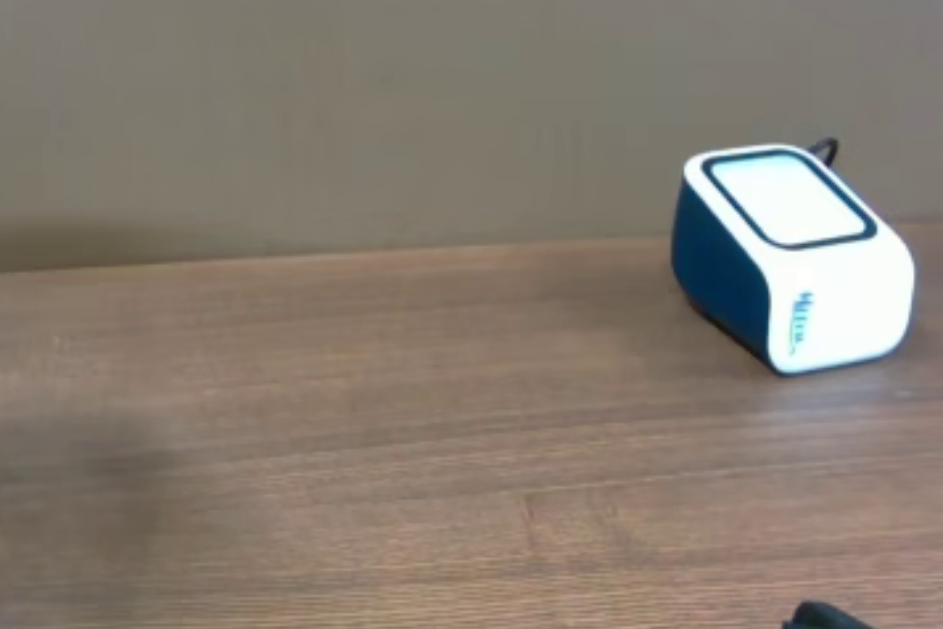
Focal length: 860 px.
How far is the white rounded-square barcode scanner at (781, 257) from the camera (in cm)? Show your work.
Real size ≈ 14.4 cm
Edges: (691, 163), (876, 355)
Size in the image = √((876 − 691)² + (355 − 163)²) = 267 px
Depth = focal length × real size / size in the image = 860 × 14.4 / 267 = 46.4 cm
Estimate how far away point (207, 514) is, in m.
0.380
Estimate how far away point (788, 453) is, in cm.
39.9
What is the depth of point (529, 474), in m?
0.393
